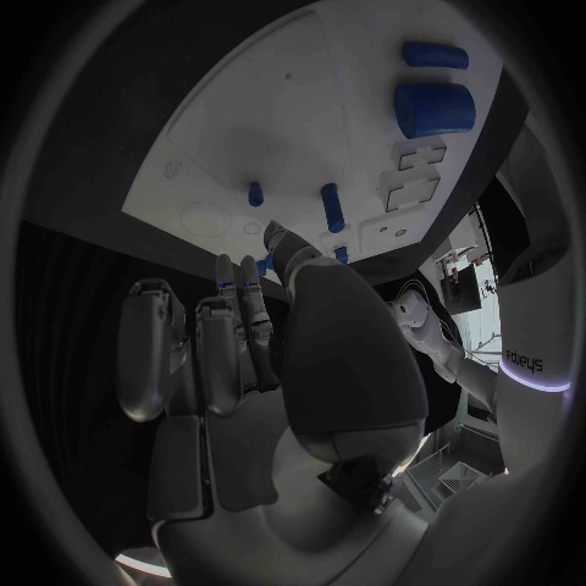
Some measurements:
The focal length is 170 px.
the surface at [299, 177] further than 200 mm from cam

no

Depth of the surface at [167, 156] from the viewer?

Along the camera's viewing axis, the surface at [167, 156] is 94 mm out.

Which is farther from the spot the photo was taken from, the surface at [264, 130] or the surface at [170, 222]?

Of the surface at [264, 130] and the surface at [170, 222], the one sitting further away is the surface at [170, 222].

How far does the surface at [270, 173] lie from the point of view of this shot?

In camera coordinates, the surface at [270, 173] has a depth of 123 mm.

